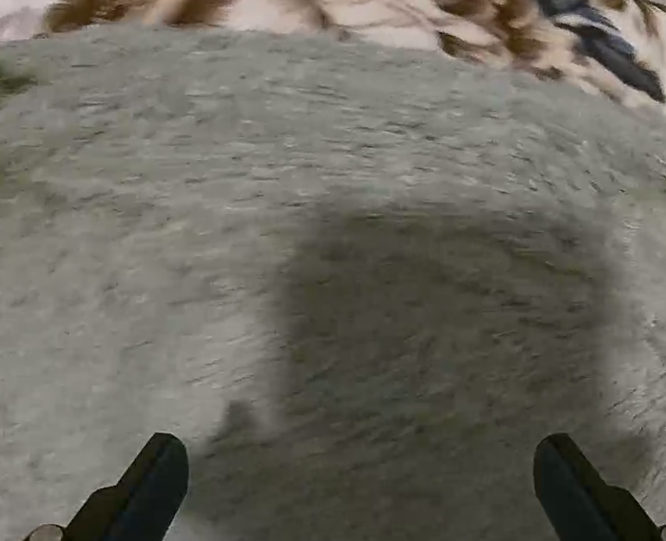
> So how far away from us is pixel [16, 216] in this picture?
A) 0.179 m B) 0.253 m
A
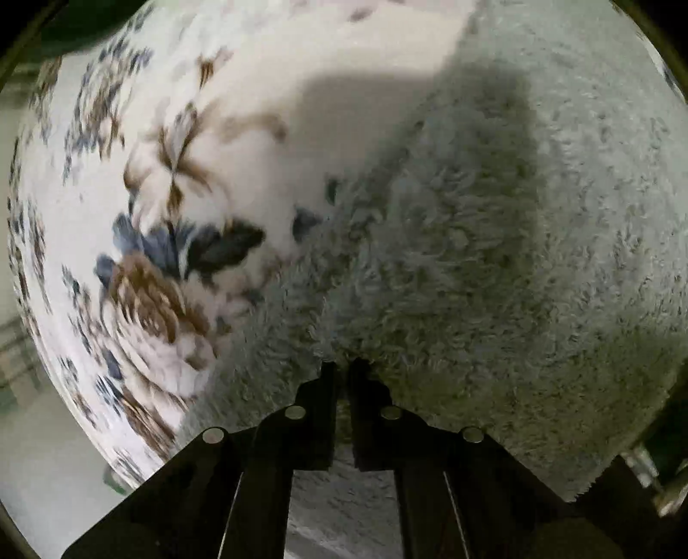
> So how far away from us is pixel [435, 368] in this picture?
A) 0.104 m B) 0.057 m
A
